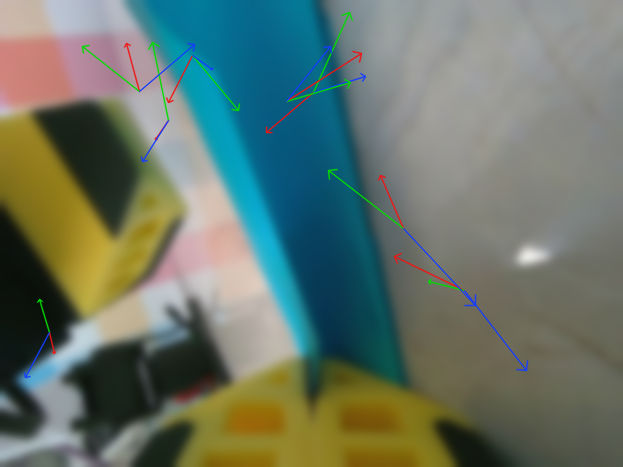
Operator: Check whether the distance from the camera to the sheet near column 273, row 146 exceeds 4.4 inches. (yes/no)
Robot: no
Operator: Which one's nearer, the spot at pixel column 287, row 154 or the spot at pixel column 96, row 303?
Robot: the spot at pixel column 287, row 154
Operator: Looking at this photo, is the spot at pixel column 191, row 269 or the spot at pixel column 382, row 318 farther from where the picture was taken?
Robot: the spot at pixel column 191, row 269
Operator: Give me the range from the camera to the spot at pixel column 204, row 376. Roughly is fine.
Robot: approx. 18 inches
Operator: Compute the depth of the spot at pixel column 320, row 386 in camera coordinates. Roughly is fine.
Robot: approx. 3 inches
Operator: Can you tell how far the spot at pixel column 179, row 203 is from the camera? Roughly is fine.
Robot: approx. 4 inches
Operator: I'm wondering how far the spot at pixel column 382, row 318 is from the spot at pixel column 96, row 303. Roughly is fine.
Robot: approx. 3 inches
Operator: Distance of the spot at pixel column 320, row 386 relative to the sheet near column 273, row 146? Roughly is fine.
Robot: approx. 2 inches
